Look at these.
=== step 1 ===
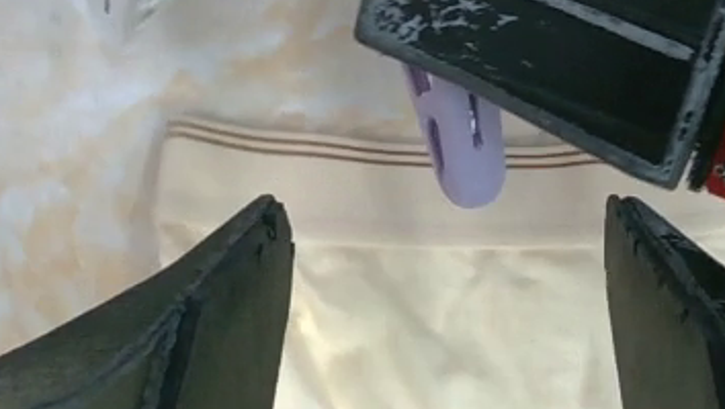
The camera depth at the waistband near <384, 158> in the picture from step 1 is 288 mm.
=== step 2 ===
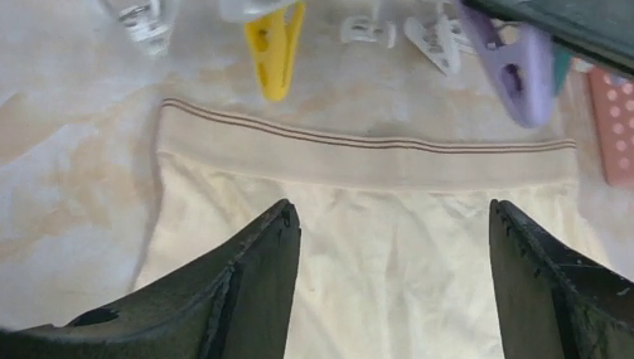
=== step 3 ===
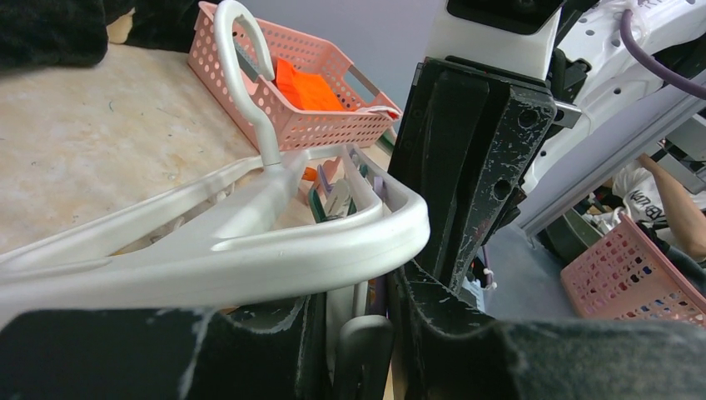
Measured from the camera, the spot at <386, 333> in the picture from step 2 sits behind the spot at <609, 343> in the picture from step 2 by 248 mm.
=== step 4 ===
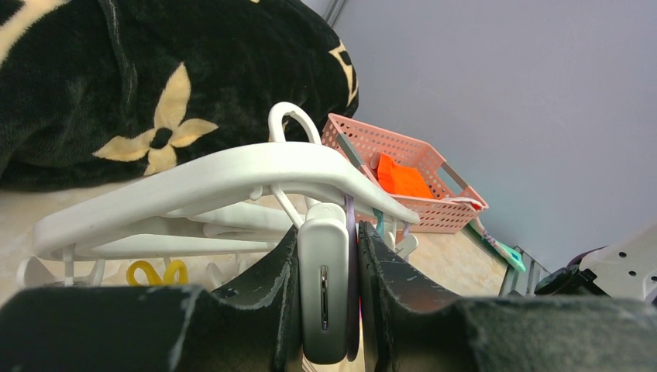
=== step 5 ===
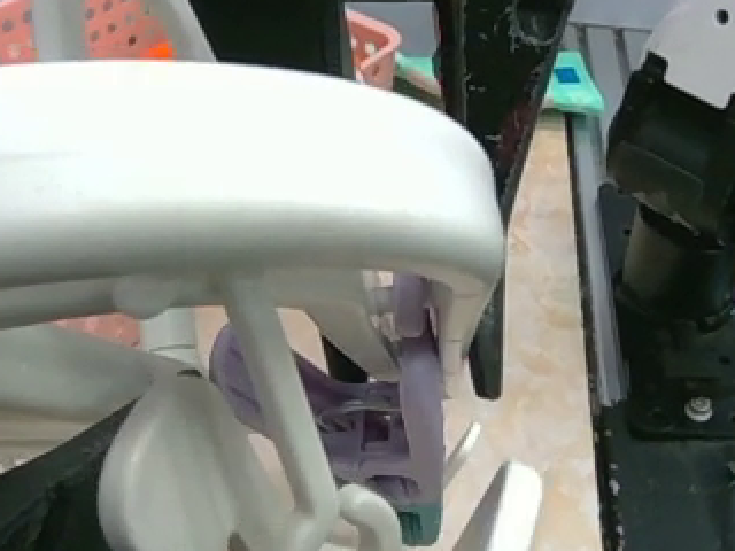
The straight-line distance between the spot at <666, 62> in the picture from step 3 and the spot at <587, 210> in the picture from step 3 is 1012 mm.
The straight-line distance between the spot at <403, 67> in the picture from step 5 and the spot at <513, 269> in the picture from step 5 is 188 mm.
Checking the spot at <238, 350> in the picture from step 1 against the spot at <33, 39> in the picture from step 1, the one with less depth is the spot at <238, 350> in the picture from step 1.
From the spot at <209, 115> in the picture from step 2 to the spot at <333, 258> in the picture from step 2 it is 104 mm.
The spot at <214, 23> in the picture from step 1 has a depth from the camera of 285 mm.
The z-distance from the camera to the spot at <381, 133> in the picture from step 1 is 291 mm.
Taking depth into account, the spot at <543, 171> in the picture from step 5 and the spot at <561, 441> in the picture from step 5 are 224 mm apart.
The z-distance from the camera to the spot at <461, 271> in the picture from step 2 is 342 mm.
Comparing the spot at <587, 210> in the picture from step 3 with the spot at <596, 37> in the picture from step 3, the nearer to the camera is the spot at <596, 37> in the picture from step 3.
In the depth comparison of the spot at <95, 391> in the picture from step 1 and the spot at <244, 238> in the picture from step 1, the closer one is the spot at <95, 391> in the picture from step 1.
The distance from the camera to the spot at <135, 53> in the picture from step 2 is 297 mm.
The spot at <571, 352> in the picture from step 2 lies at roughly 78 mm from the camera.
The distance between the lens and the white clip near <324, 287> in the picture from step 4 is 106 mm.
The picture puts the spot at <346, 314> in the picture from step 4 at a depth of 106 mm.
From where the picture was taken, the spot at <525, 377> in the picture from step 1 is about 284 mm away.
